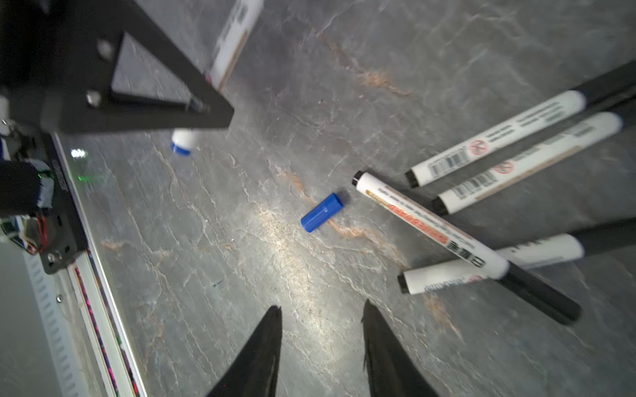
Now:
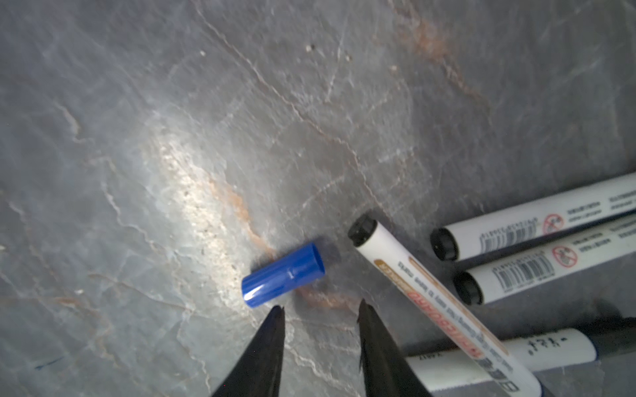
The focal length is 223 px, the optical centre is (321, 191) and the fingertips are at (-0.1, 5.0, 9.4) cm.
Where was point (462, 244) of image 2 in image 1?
[418, 173]
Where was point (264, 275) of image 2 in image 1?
[311, 214]
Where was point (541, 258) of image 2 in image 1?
[485, 173]
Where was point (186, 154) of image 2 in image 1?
[273, 162]
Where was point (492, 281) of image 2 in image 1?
[451, 194]
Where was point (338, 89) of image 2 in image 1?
[335, 114]
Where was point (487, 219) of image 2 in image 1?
[436, 156]
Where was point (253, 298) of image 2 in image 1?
[307, 227]
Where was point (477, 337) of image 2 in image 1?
[440, 227]
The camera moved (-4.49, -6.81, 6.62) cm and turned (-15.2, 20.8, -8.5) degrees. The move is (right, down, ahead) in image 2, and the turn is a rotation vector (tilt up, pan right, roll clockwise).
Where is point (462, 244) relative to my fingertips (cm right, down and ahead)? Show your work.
In image 1: (418, 173)
Lens distortion: small
With the camera's turn undone = (418, 173) rotated by (15.2, -20.8, 8.5) degrees = (340, 123)
Disparity in x = 340 - 462 = -122 px
Pixels from centre = 340 - 321 = 19 px
Depth = (focal length * move right - pixels from centre * move ahead) / disparity = (223 * (-4.49) - 19 * 6.62) / (-122) = (-1001.27 - 125.78) / (-122) = -1127.05 / (-122) = 9.2 cm
Right of the camera = (x - centre x) * depth / focal length = (462 - 321) * 9.2 / 223 = 5.8 cm
Down from the camera = (y - centre y) * depth / focal length = (244 - 191) * 9.2 / 223 = 2.2 cm
Offset = (right, down, depth) - fingertips = (5.8, 2.2, 9.2) - (-0.1, 5.0, 9.4) = (5.9, -2.8, -0.2) cm
Would the fingertips close on that exact spot? no
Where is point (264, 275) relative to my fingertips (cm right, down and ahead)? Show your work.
In image 1: (311, 214)
Lens distortion: small
With the camera's turn undone = (311, 214) rotated by (15.2, -20.8, 8.5) degrees = (225, 145)
Disparity in y = 145 - 275 = -130 px
Pixels from centre = 145 - 191 = -46 px
Depth = (focal length * move down - pixels from centre * move ahead) / disparity = (223 * (-6.81) - (-46) * 6.62) / (-130) = (-1518.63 - (-304.52)) / (-130) = -1214.11 / (-130) = 9.3 cm
Right of the camera ≈ -2.4 cm
Down from the camera ≈ 3.3 cm
Offset = (right, down, depth) - fingertips = (-2.4, 3.3, 9.3) - (-0.1, 5.0, 9.4) = (-2.3, -1.7, -0.1) cm
Would the fingertips close on that exact spot? maybe
